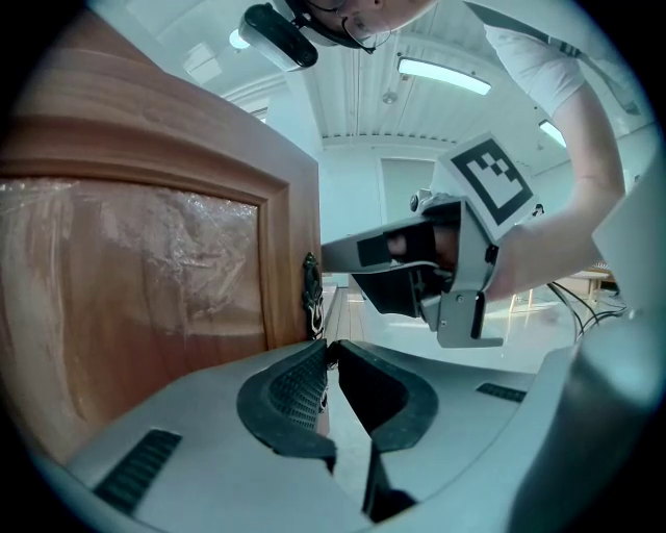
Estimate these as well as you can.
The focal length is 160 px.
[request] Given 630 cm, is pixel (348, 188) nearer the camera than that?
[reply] Yes.
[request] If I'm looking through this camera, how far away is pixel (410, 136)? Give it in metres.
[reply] It's roughly 2.597 m from the lens.
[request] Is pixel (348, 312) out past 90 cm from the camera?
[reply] Yes.
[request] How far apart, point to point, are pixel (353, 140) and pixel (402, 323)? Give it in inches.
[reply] It comes to 129.6 in.
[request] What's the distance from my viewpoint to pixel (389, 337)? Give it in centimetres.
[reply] Looks like 116.9 cm.
